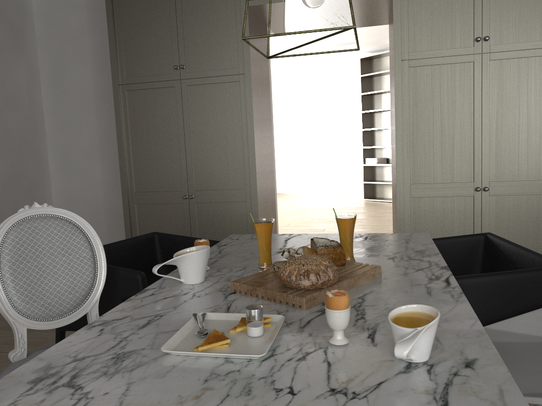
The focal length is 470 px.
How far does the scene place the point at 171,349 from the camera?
92 centimetres

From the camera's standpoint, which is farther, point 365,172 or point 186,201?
point 365,172

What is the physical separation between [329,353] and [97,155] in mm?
3702

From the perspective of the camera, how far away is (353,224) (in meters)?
1.48

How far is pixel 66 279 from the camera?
152 centimetres

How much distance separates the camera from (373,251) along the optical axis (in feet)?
5.52

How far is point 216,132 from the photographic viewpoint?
3332 mm

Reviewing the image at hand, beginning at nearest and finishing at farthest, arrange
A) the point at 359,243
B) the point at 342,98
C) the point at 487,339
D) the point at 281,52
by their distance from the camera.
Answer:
the point at 487,339, the point at 281,52, the point at 359,243, the point at 342,98

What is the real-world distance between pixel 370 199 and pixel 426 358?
730 centimetres

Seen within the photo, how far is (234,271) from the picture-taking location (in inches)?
59.2

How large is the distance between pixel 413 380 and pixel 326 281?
42cm

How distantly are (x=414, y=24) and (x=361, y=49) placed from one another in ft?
15.8

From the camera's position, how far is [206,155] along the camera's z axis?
3.37 m

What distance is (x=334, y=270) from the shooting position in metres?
1.18

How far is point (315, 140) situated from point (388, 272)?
7972mm

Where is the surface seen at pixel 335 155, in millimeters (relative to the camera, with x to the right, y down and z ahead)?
(1224, -895, 8863)

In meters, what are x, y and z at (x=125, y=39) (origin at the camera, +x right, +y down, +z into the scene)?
(-1.06, -1.18, 3.40)

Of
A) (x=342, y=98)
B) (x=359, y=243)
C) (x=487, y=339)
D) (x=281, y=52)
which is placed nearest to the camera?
(x=487, y=339)

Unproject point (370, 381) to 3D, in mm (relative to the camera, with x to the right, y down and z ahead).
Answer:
(163, 291, 765)

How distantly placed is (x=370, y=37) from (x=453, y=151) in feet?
14.0

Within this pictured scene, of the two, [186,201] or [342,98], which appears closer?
[186,201]

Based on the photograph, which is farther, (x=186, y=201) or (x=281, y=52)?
(x=186, y=201)

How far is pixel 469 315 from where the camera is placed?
3.37ft
